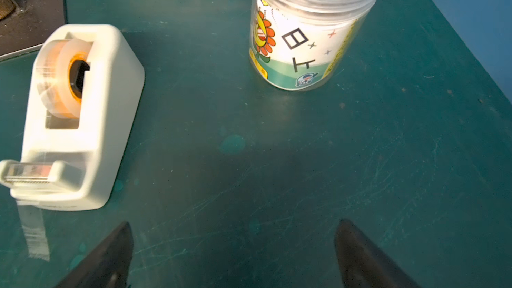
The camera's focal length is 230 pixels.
Operator: If pixels are streamed from the bottom row upward, does the upright jar @ (x=313, y=11) arrive before the dispenser @ (x=80, y=111)?
Robot: no
Operator: From the camera's view, is the claim 'the upright jar @ (x=313, y=11) is not right of the dispenser @ (x=80, y=111)' mistaken?
Robot: yes
Operator: Which of the dispenser @ (x=80, y=111) or the upright jar @ (x=313, y=11) could be slid left, as the camera sees it, without getting any closer to the other?
Robot: the dispenser
Operator: With a dark bar growing down from the image's top, would the dispenser @ (x=80, y=111) stay uncovered longer than the upright jar @ (x=313, y=11)?
Robot: yes
